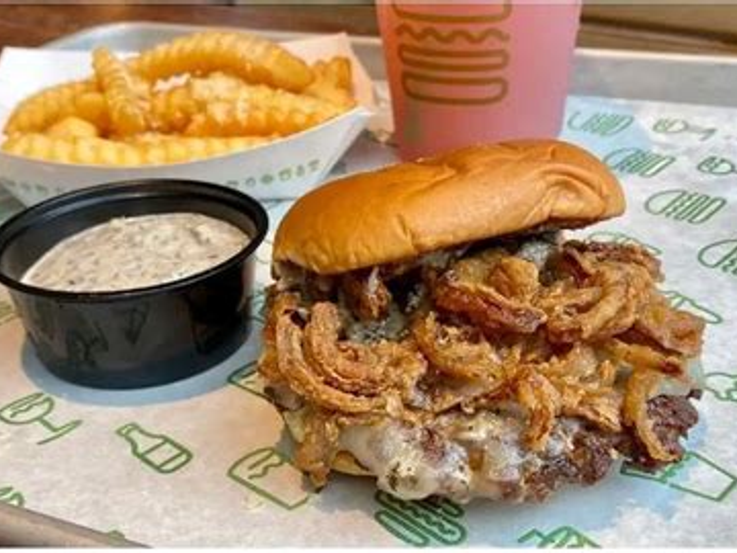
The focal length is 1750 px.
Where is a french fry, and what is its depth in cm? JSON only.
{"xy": [125, 150], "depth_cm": 59.1}
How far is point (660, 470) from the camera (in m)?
0.44
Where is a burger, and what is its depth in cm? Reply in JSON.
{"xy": [475, 330], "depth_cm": 44.6}
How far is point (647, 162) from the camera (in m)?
0.62
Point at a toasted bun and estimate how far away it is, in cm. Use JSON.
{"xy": [445, 205], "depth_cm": 44.9}
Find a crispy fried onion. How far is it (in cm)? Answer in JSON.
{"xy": [344, 365], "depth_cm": 43.8}
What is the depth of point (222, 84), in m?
0.61
